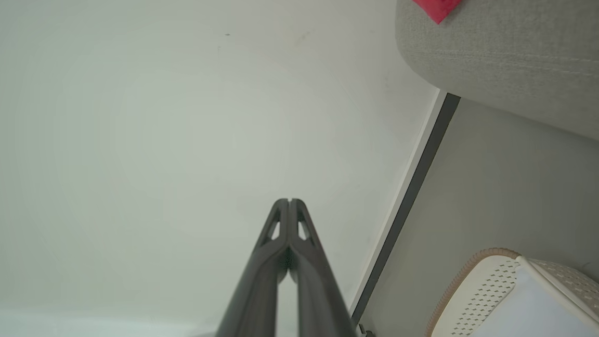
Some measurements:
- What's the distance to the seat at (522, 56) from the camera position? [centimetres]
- 18.8 centimetres.
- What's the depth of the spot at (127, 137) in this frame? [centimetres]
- Roughly 63.4 centimetres from the viewpoint.
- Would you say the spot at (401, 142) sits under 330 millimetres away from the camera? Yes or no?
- no
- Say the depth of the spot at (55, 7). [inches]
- Estimated at 19.7 inches.
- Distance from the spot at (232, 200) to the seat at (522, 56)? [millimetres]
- Looks like 686 millimetres.
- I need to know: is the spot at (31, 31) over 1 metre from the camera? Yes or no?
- no
